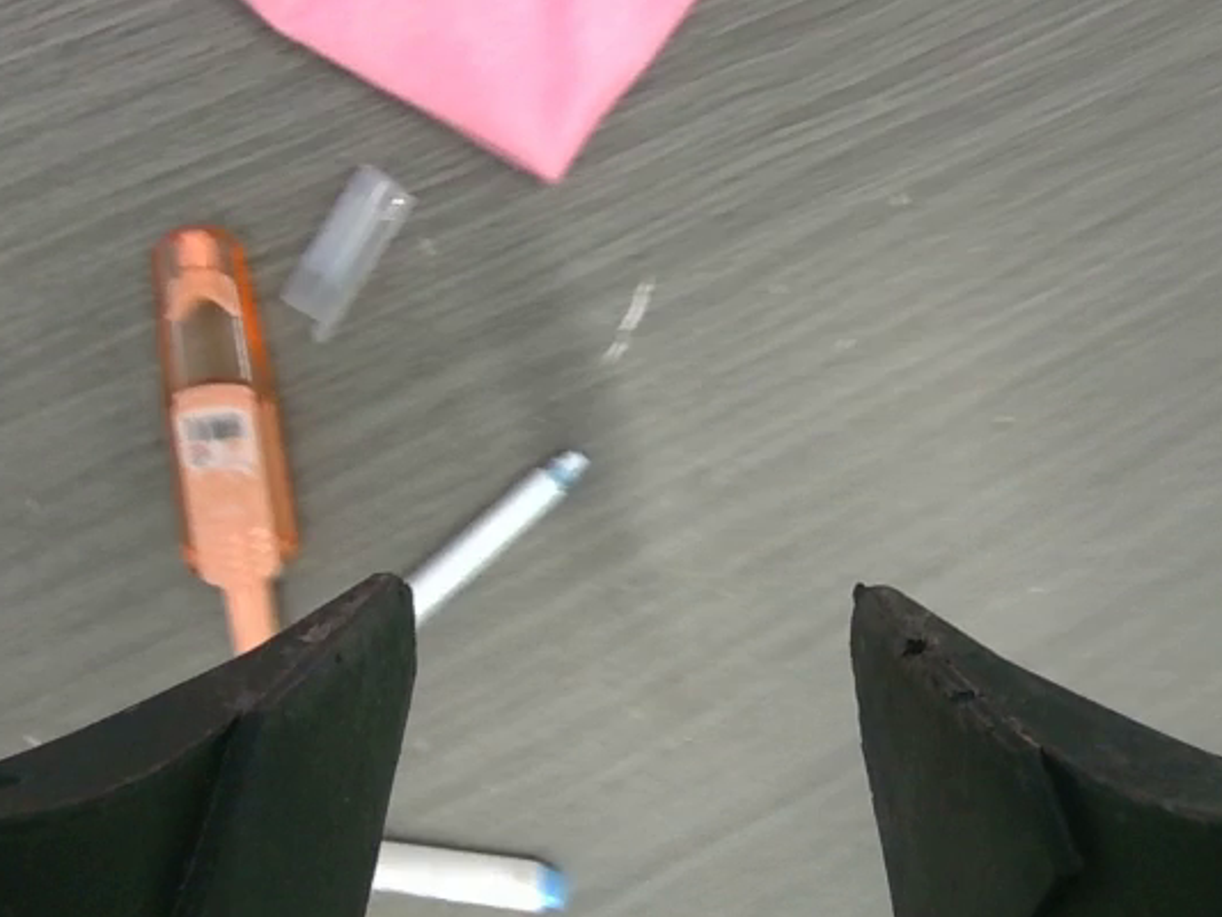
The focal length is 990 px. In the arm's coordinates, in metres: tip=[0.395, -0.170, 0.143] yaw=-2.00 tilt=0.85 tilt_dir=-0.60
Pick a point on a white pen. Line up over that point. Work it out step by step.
White pen: at (489, 537)
Where the gripper would land: (552, 521)
Offset right in the image: about -0.017 m
Offset up in the image: about -0.003 m
Image right, in the arm's axes = (cos(yaw), sin(yaw)) = (cos(-2.00), sin(-2.00)) = (-0.416, -0.909)
Image up, in the arm's axes = (-sin(yaw), cos(yaw)) = (0.909, -0.416)
Move = offset right * image right + offset up * image up = -0.017 * (-0.416, -0.909) + (-0.003) * (0.909, -0.416) = (0.004, 0.017) m
New position = tip + move = (0.395, -0.170) + (0.004, 0.017) = (0.399, -0.153) m
Length of the move = sqrt(0.004^2 + 0.017^2) = 0.017 m
Already lined up (within 0.02 m)? 0.017 < 0.02, so yes
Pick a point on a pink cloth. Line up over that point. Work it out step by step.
Pink cloth: at (478, 10)
Where the gripper would land: (552, 521)
Offset right in the image: about -0.019 m
Offset up in the image: about 0.126 m
Image right, in the arm's axes = (cos(yaw), sin(yaw)) = (cos(-2.00), sin(-2.00)) = (-0.416, -0.909)
Image up, in the arm's axes = (-sin(yaw), cos(yaw)) = (0.909, -0.416)
Move = offset right * image right + offset up * image up = -0.019 * (-0.416, -0.909) + 0.126 * (0.909, -0.416) = (0.122, -0.035) m
New position = tip + move = (0.395, -0.170) + (0.122, -0.035) = (0.517, -0.205) m
Length of the move = sqrt(0.122^2 + (-0.035)^2) = 0.127 m
Already lined up (within 0.02 m)? 0.127 >= 0.02, so no
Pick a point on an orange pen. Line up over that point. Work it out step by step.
Orange pen: at (221, 411)
Where the gripper would land: (552, 521)
Offset right in the image: about -0.080 m
Offset up in the image: about 0.029 m
Image right, in the arm's axes = (cos(yaw), sin(yaw)) = (cos(-2.00), sin(-2.00)) = (-0.416, -0.909)
Image up, in the arm's axes = (-sin(yaw), cos(yaw)) = (0.909, -0.416)
Move = offset right * image right + offset up * image up = -0.080 * (-0.416, -0.909) + 0.029 * (0.909, -0.416) = (0.060, 0.061) m
New position = tip + move = (0.395, -0.170) + (0.060, 0.061) = (0.455, -0.109) m
Length of the move = sqrt(0.060^2 + 0.061^2) = 0.086 m
Already lined up (within 0.02 m)? 0.086 >= 0.02, so no
